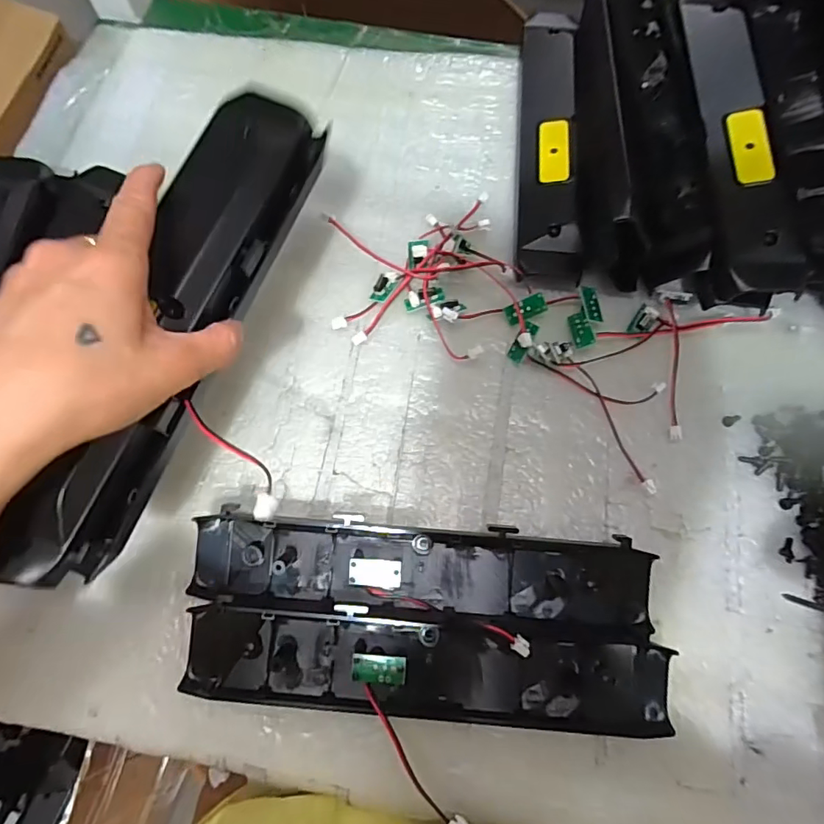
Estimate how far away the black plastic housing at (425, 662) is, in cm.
29.0
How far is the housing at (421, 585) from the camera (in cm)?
30.7
